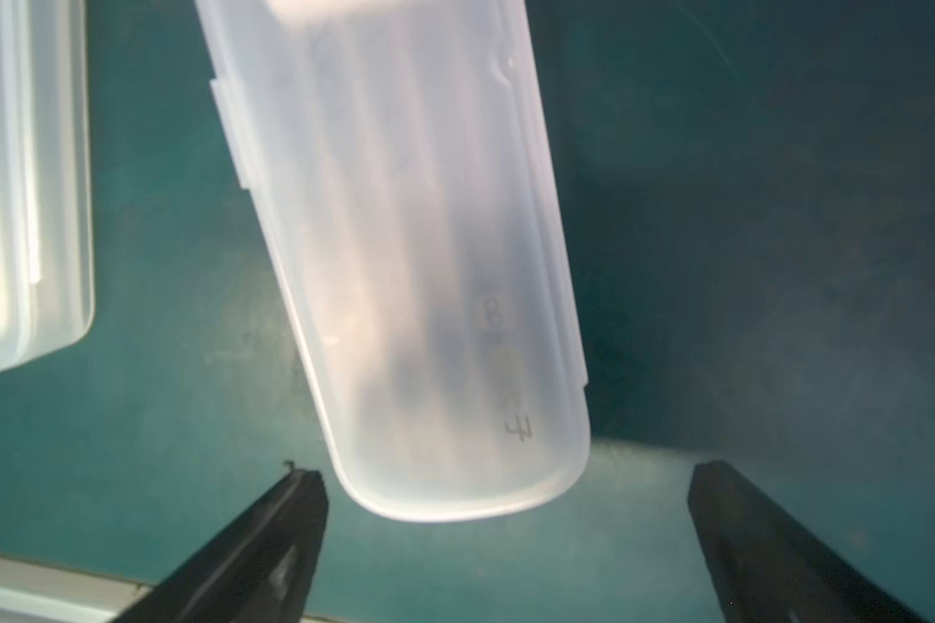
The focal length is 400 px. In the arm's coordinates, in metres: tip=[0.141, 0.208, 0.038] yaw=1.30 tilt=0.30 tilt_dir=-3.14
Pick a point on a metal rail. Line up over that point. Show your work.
Metal rail: at (29, 601)
Where the gripper would land: (523, 450)
Error right in the picture ≈ -0.190 m
Error up in the picture ≈ -0.077 m
Picture right, in the arm's axes = (cos(yaw), sin(yaw)) = (cos(1.30), sin(1.30)) = (0.267, 0.964)
Picture up, in the arm's axes = (-sin(yaw), cos(yaw)) = (-0.964, 0.267)
Move = error right × picture right + error up × picture up = -0.190 × (0.267, 0.964) + (-0.077) × (-0.964, 0.267) = (0.023, -0.204) m
Target = tip + move = (0.141, 0.208) + (0.023, -0.204) = (0.164, 0.004) m
Distance to move = √(0.023² + (-0.204)²) = 0.205 m
Lined up already (within 0.02 m)? 0.205 ≥ 0.02, so no
